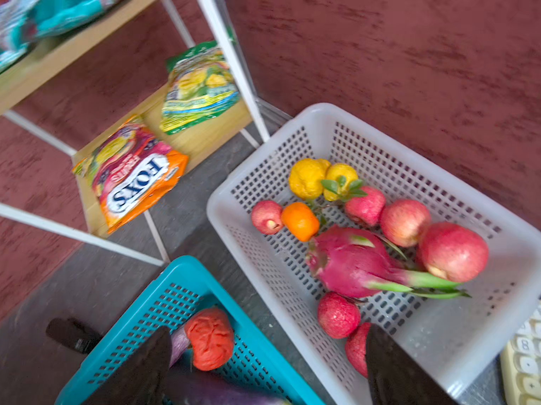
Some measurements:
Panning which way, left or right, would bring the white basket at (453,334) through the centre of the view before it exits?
right
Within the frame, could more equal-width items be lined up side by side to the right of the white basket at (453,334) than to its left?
no
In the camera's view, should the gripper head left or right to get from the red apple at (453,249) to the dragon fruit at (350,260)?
left
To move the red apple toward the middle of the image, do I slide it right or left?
left
